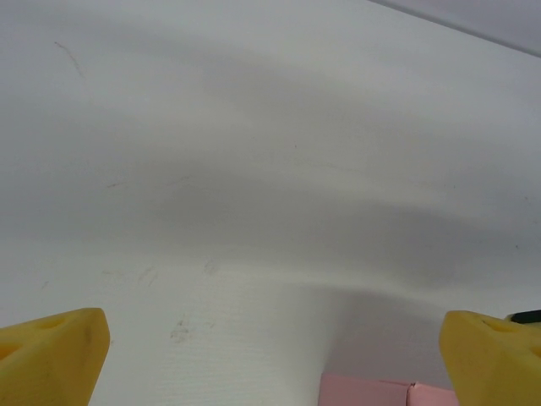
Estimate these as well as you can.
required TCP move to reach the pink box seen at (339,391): 47 mm right, 147 mm down, 81 mm forward
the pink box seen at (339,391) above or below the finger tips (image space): below
